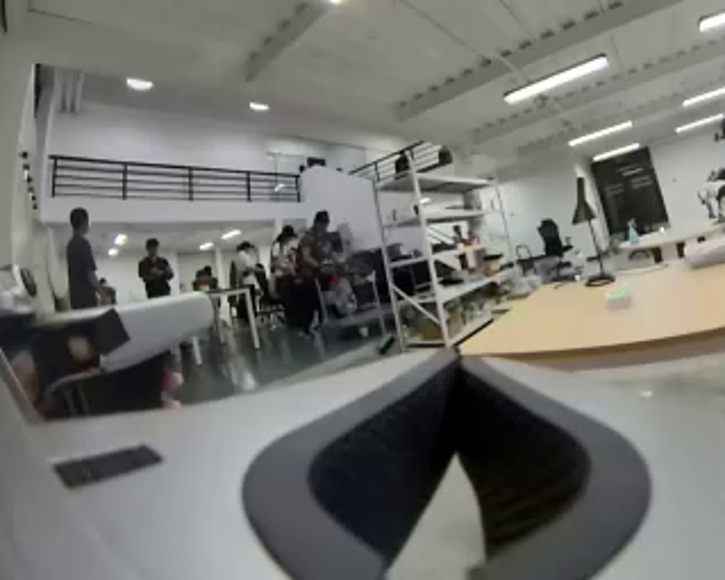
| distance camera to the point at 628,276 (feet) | 4.3 |
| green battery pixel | Not found |
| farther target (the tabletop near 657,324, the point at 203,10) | point at 203,10 |
